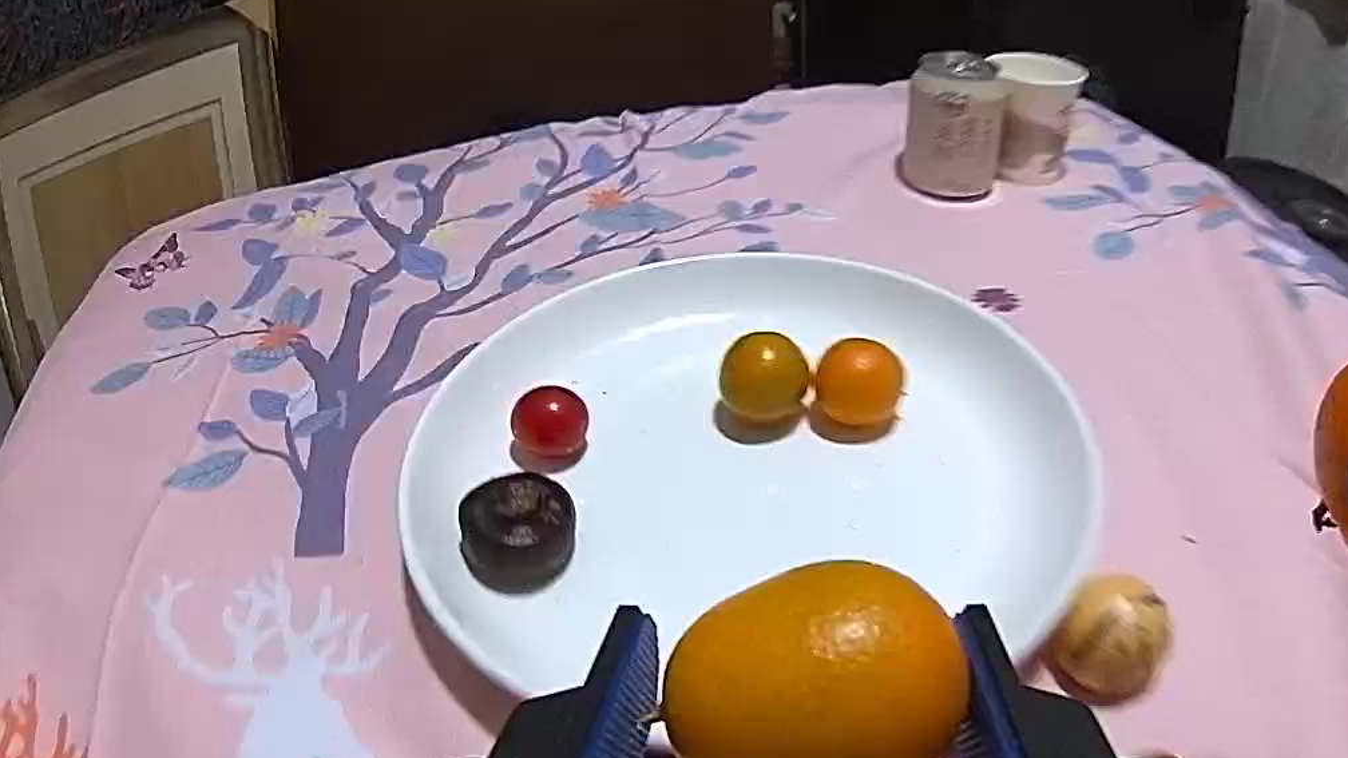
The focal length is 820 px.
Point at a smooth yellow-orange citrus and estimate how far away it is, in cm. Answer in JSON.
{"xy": [819, 686], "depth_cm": 9.4}
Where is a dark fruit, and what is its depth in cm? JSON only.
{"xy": [518, 532], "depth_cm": 26.3}
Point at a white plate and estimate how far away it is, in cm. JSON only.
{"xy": [946, 510], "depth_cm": 30.8}
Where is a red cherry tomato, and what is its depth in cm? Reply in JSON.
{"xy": [547, 419], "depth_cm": 30.7}
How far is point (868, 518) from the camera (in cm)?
30.5
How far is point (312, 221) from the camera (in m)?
0.497
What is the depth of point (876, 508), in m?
0.309
